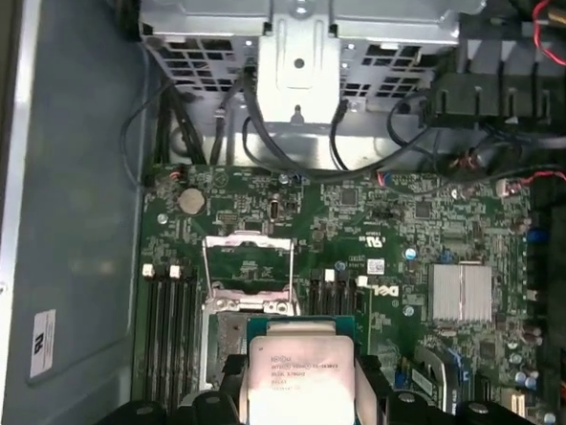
<question>Checking: how far is the chip seen at (302, 374) from my camera right now in inches?</question>
<answer>5.9 in.</answer>
<question>Can you see whether the point at (517, 418) or the point at (135, 270) is farther from the camera?</question>
<answer>The point at (135, 270).</answer>
<question>Need to know the nearer one: the point at (393, 134) or the point at (59, 223).</question>
<answer>The point at (59, 223).</answer>
